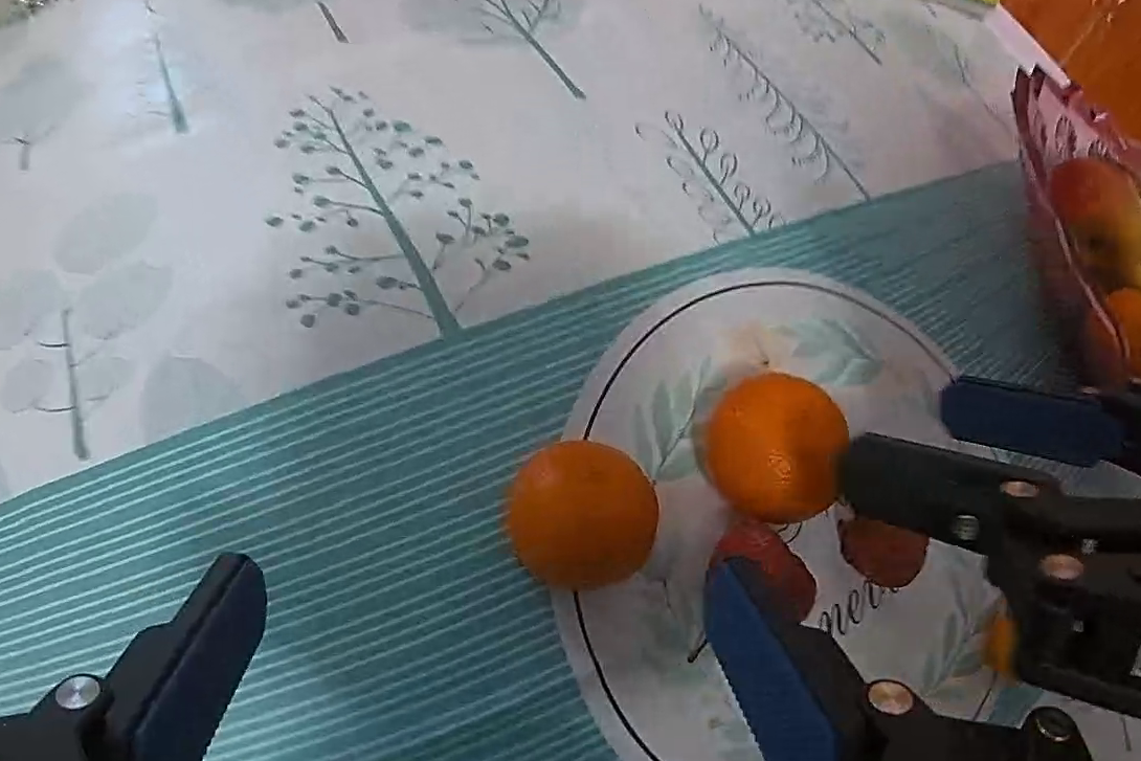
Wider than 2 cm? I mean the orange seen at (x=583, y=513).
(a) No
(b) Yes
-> (b) Yes
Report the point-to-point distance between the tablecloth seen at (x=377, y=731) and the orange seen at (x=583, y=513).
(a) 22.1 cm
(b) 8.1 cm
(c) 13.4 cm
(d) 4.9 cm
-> (b) 8.1 cm
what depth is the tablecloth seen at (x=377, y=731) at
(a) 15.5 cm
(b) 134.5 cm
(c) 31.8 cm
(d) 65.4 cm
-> (a) 15.5 cm
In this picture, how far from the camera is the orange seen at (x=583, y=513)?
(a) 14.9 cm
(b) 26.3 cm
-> (a) 14.9 cm
